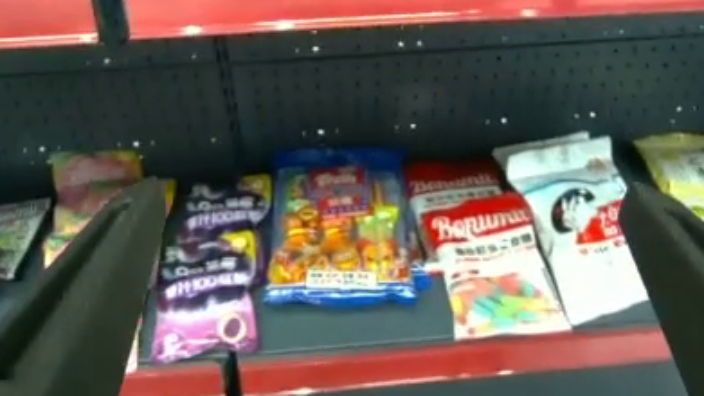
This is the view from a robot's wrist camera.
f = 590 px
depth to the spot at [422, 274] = 653 mm
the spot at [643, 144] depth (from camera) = 805 mm
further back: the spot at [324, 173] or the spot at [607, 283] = the spot at [324, 173]
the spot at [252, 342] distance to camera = 591 mm
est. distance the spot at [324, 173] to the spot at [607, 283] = 346 mm
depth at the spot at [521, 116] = 772 mm
